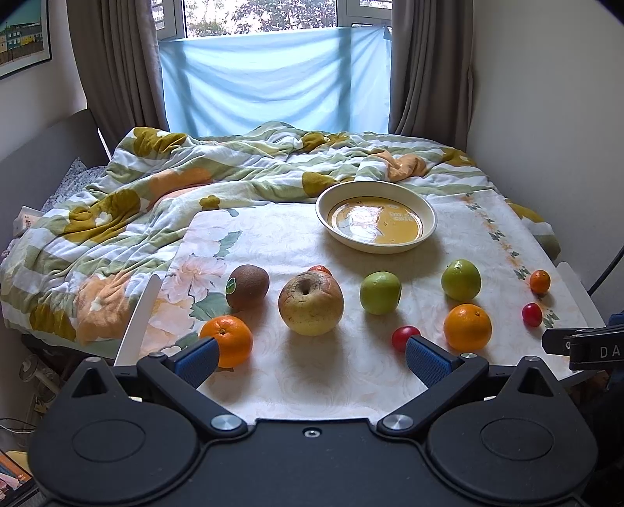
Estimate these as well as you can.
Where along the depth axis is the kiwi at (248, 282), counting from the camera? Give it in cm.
33.4 centimetres
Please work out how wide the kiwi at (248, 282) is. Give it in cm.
4.8 centimetres
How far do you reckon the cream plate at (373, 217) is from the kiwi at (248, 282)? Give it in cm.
25.1 centimetres
